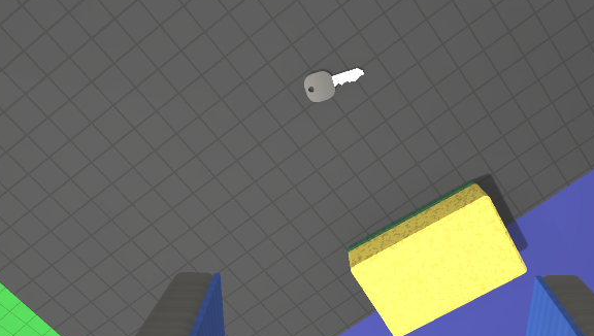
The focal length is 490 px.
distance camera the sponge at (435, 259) Somewhere near 34 centimeters.
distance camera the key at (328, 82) Somewhere near 33 centimeters.
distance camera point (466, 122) Somewhere near 34 centimeters.
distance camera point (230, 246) Somewhere near 38 centimeters.
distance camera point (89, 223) Somewhere near 37 centimeters.
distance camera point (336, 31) Somewhere near 32 centimeters.
